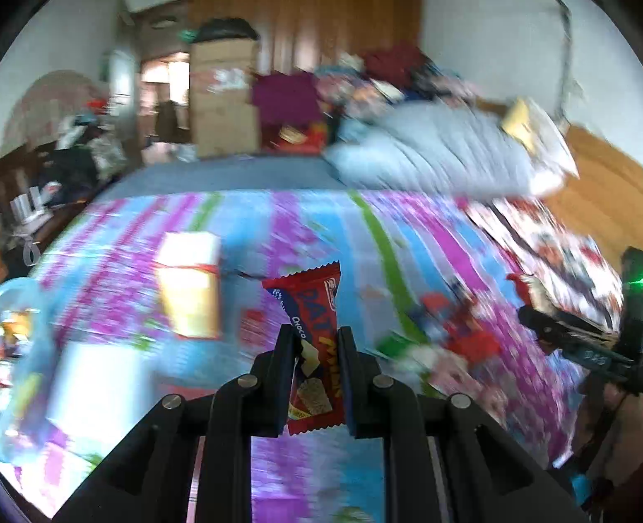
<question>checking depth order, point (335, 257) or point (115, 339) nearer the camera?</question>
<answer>Point (115, 339)</answer>
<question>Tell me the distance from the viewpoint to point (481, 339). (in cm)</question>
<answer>Roughly 36.4 centimeters</answer>
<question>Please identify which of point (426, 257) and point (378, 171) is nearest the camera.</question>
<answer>Point (426, 257)</answer>
